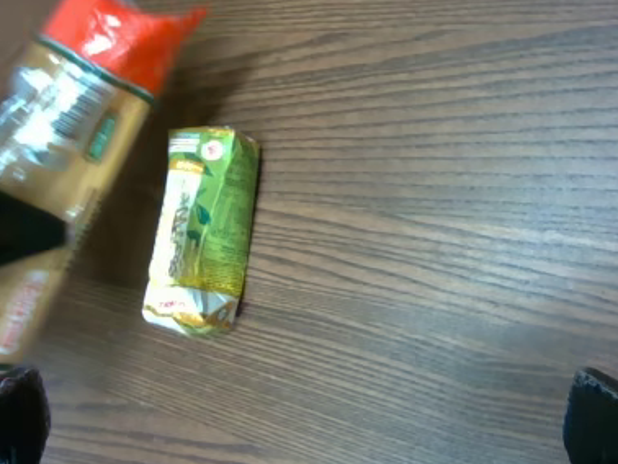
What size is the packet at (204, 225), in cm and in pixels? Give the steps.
True span ~ 13.5 cm
Edges: (187, 334), (220, 127)
Apparent span = sqrt((220 - 187)**2 + (334 - 127)**2) = 210 px
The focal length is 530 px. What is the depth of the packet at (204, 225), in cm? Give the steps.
Depth = focal length * true span / apparent span = 530 * 13.5 / 210 = 34.1 cm
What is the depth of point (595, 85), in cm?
29.4
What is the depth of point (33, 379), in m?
0.090
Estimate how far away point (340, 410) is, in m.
0.328
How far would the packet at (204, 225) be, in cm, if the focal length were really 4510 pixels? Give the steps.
Depth = focal length * true span / apparent span = 4510 * 13.5 / 210 = 289.9 cm
